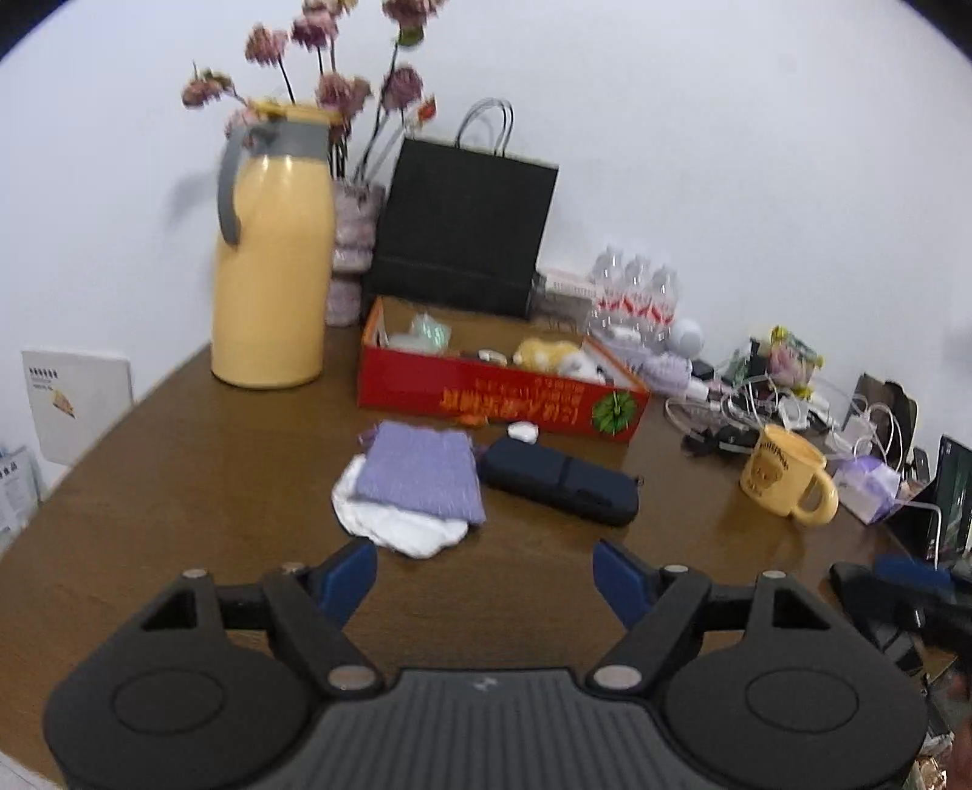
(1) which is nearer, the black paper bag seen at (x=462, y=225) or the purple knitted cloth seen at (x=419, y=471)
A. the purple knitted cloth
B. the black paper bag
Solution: A.
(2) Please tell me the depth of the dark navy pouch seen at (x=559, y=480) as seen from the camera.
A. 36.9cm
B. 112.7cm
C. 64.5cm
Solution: A.
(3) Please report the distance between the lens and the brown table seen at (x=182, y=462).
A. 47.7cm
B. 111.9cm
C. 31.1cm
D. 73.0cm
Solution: C.
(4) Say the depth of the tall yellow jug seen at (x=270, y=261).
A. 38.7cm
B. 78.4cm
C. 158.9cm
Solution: A.
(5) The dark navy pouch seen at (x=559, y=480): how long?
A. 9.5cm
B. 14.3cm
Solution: B.
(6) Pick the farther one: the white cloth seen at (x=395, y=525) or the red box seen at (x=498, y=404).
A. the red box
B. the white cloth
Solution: A.
